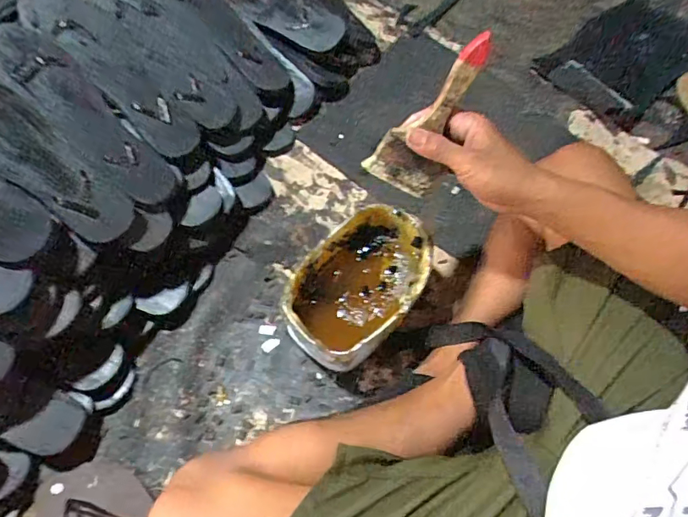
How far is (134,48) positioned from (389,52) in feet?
1.24

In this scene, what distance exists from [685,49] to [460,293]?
1.789ft

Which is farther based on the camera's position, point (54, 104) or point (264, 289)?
point (264, 289)

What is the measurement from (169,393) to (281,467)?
24.2cm

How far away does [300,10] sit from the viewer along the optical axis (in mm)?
787

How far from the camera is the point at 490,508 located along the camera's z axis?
0.45 meters

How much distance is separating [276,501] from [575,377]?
12.31 inches

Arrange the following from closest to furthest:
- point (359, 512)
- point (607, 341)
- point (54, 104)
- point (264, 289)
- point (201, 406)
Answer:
point (359, 512) < point (607, 341) < point (54, 104) < point (201, 406) < point (264, 289)

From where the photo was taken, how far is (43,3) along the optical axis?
24.27 inches

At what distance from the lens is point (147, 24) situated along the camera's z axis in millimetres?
686

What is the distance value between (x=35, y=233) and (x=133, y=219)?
0.10 meters

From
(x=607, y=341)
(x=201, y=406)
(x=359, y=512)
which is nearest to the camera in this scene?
(x=359, y=512)

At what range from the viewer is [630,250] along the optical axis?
452 millimetres

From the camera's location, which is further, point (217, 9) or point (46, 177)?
point (217, 9)

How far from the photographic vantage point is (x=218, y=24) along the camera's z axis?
0.75 metres

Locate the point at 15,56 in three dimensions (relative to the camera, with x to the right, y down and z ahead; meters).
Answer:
(-0.363, -0.223, 0.555)

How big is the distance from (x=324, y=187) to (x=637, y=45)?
0.54 m

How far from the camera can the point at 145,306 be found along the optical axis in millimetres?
647

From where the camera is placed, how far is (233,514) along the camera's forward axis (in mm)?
429

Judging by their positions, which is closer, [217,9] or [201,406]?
[201,406]

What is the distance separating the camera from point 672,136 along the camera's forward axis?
0.77 meters

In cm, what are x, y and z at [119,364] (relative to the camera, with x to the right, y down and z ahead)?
(-28.0, 13.2, 62.6)

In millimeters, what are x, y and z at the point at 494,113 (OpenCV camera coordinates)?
(228, -219, 761)
